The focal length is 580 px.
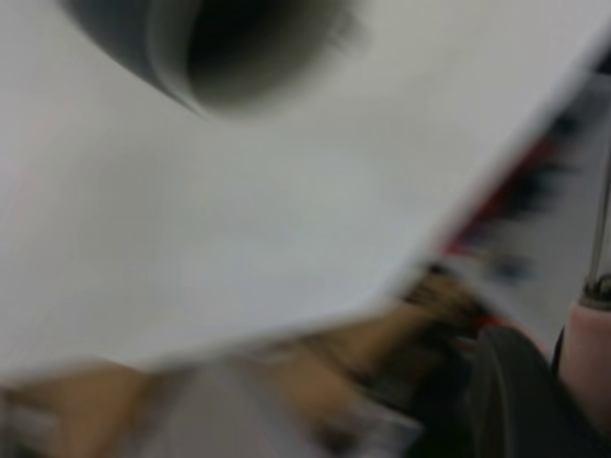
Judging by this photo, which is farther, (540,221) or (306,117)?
(540,221)

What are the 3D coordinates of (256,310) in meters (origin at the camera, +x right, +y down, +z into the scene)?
(-0.052, 0.069, 0.541)

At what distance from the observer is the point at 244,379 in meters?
1.53

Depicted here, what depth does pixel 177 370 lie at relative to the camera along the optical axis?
152.0 cm

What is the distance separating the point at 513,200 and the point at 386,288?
90.1 centimetres

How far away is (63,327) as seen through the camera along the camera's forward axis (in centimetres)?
37.5

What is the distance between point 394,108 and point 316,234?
5.12 inches

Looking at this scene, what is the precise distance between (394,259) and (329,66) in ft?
1.12

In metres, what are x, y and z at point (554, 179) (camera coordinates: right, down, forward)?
(0.612, -0.142, 1.491)

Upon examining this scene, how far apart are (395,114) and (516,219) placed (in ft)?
3.85

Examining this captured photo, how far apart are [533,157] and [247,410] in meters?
0.95

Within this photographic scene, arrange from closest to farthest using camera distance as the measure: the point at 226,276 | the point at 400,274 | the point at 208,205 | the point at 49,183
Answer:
1. the point at 49,183
2. the point at 208,205
3. the point at 226,276
4. the point at 400,274

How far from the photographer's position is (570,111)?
1.47m

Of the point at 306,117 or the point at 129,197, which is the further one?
the point at 306,117

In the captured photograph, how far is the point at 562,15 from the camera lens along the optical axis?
0.56 metres

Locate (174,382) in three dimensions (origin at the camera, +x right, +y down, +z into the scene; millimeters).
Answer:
(-359, 382, 1534)

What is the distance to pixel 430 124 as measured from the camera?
52.4 centimetres

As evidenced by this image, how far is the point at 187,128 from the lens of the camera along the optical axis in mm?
336

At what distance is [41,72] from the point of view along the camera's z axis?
9.98 inches

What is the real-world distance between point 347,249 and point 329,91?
0.22m

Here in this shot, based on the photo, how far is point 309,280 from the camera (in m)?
0.57

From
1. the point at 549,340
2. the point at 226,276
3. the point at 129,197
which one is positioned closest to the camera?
the point at 129,197
